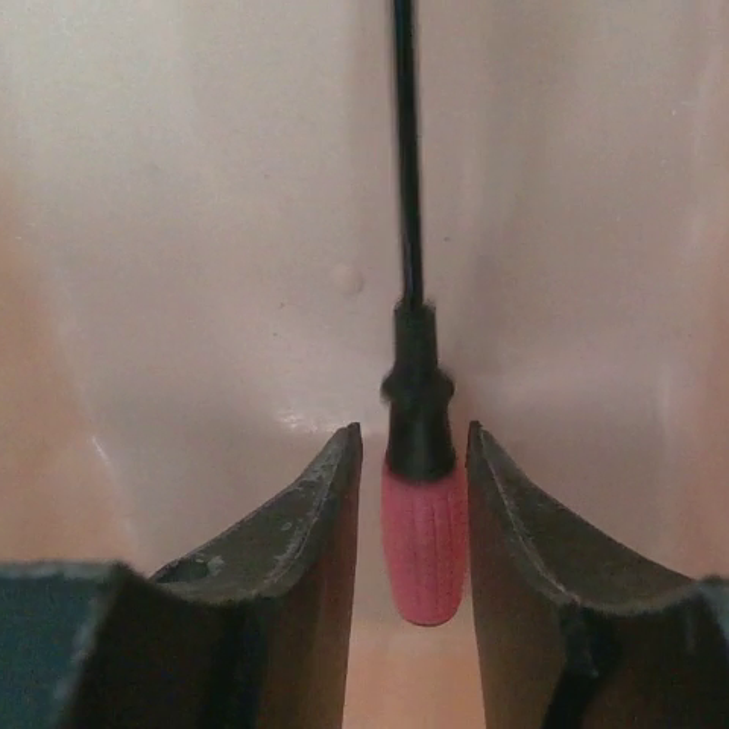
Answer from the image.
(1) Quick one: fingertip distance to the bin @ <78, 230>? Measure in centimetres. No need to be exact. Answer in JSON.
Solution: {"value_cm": 9}
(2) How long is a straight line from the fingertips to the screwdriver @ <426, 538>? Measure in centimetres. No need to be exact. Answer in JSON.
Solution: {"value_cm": 2}
